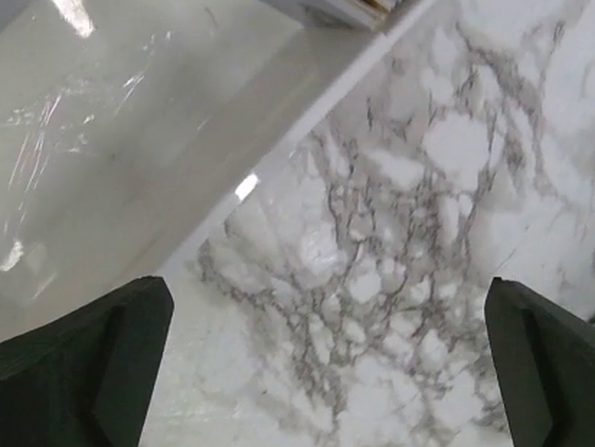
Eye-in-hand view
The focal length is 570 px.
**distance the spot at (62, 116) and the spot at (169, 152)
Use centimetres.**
About 4.5 centimeters

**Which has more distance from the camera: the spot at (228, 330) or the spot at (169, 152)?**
The spot at (228, 330)

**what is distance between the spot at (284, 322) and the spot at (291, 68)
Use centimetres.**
About 14.6 centimeters

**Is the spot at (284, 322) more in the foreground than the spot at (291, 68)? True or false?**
False

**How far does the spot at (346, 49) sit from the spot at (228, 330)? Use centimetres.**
About 16.2 centimeters

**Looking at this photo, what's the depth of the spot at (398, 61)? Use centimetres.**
About 28.5 centimeters

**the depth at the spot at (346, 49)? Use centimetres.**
About 21.5 centimeters

